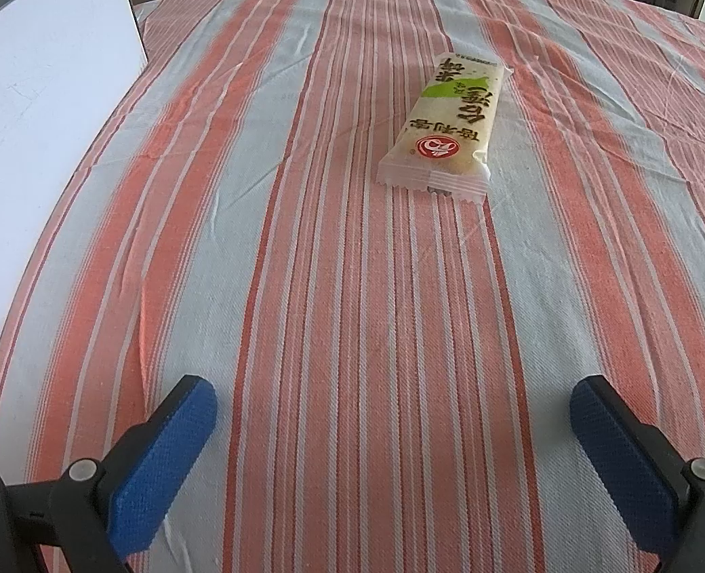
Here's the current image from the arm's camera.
Using depth, how far is the point at [410, 203] from the rice cracker pack near [443, 126]? Give it in inches.
1.5 in
Using depth, how far is the point at [208, 342] from the point at [571, 324]? Give it in inches.
4.5 in
Using depth, how far is the point at [618, 563] from the point at [486, 3]? Give it in inches.
13.7 in
Using depth, how far is the point at [371, 568] from the point at [148, 326]? Give it in inches.
4.0 in
What's the range from the camera to the rice cracker pack near [443, 126]? Give it in inches.
6.1 in
Depth-wise, which is further back, the point at [410, 203] or the point at [618, 563]?
the point at [410, 203]
For the point at [486, 3] and the point at [371, 568], whose distance to the camera is larger?
the point at [486, 3]
